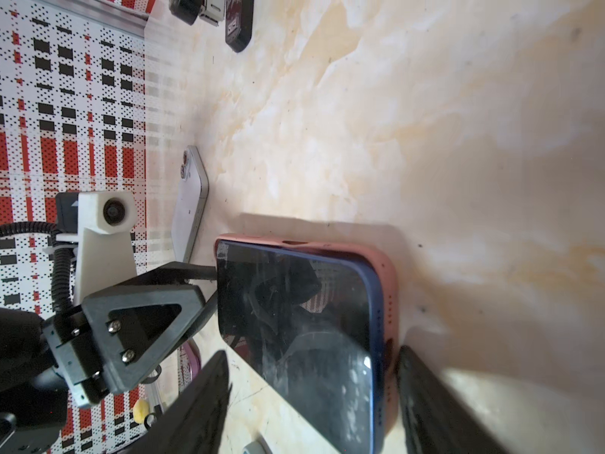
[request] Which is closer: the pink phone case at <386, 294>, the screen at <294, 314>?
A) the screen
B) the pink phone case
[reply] B) the pink phone case
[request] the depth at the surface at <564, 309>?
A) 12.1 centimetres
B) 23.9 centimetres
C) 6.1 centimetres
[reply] C) 6.1 centimetres
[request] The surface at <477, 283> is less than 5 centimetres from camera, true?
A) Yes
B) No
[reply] B) No
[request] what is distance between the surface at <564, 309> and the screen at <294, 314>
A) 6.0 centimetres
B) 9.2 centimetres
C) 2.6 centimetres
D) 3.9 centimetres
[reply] B) 9.2 centimetres
